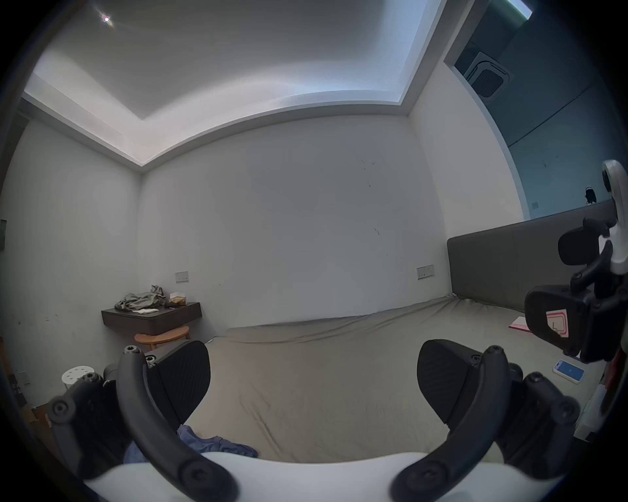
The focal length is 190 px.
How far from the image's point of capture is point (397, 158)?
4.812 feet

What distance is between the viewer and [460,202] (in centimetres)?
114.6

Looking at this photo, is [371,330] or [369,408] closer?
[369,408]

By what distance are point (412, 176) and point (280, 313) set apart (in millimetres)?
1655

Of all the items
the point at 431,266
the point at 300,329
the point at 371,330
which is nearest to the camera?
the point at 371,330

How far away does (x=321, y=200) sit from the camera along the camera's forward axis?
1.47 m

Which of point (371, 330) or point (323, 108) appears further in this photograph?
point (323, 108)

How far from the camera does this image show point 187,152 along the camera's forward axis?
1.54 m

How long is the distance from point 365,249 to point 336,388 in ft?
3.49

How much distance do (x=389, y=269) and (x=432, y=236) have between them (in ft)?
1.69

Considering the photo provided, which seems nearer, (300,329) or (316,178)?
(300,329)

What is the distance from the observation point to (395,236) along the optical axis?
4.679 ft

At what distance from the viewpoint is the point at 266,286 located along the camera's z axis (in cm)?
144.2

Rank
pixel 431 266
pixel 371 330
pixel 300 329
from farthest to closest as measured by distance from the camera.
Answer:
pixel 431 266 > pixel 300 329 > pixel 371 330

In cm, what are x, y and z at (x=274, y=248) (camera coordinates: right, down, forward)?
(-31.8, -2.8, 145.6)

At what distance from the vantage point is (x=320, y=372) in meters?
0.69

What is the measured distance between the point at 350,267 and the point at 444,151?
1.29 meters

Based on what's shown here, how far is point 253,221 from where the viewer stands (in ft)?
4.84

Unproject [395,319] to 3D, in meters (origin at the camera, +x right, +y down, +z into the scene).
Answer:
(0.560, 0.465, 1.146)

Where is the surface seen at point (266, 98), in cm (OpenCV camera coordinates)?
(-48.5, -155.3, 142.2)

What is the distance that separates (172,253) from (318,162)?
1638 millimetres

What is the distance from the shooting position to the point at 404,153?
1.47 metres

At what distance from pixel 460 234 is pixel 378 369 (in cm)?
125.8
